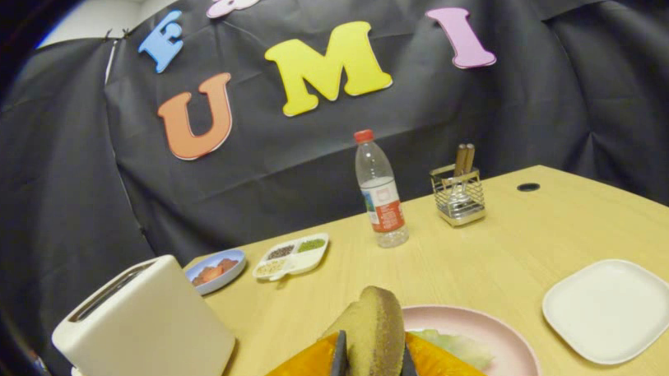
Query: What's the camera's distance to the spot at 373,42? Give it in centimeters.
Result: 74.8 centimeters
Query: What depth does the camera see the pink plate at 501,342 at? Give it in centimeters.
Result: 15.0 centimeters
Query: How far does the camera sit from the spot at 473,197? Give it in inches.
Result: 17.4 inches
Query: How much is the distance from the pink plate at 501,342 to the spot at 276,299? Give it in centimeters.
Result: 35.8 centimeters
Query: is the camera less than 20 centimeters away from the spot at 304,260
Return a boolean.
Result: False
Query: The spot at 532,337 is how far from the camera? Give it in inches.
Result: 5.7 inches
